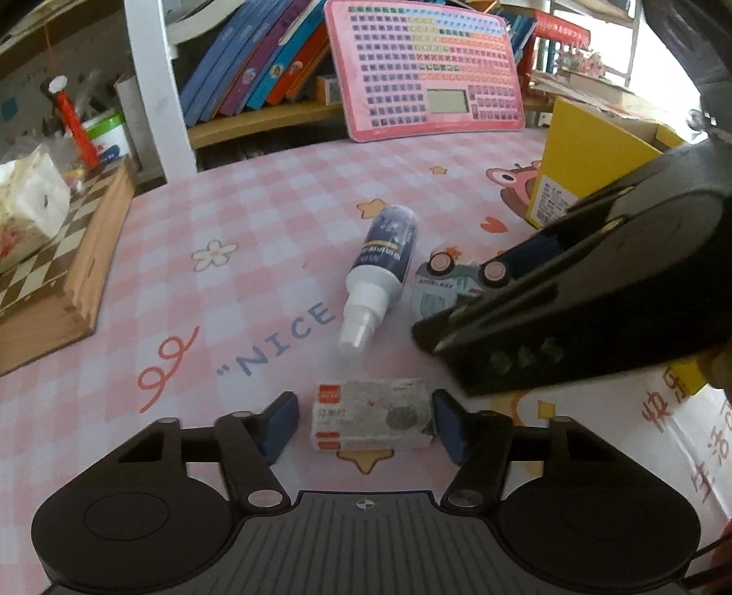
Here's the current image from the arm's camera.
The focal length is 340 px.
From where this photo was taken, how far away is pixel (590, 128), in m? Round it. 0.18 metres
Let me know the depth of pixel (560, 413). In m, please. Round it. 0.16 metres
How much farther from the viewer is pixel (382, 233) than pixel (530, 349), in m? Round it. 0.14 metres
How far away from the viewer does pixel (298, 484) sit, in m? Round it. 0.14 metres
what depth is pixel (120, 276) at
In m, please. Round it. 0.24 metres
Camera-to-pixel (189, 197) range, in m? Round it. 0.32 metres
